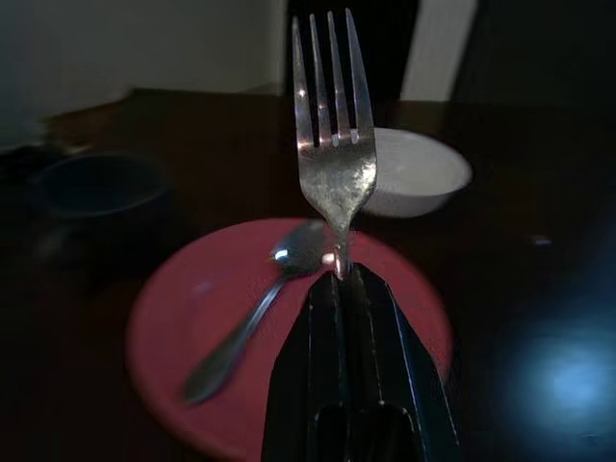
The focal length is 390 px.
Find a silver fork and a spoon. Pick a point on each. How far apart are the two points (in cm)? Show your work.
Silver fork: at (339, 166), depth ≈ 12.1 cm
Spoon: at (295, 255), depth ≈ 30.2 cm
Offset across the image ≈ 4.4 cm
Depth offset = 30.2 − 12.1 = 18.1 cm
Total distance = √(offset across the image² + depth offset²) = √(4.4² + 18.1²) = 18.6 cm
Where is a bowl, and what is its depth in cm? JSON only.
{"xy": [422, 172], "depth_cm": 42.9}
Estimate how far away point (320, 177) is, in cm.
12.0
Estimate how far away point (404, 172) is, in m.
0.437
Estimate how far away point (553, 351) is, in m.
0.274
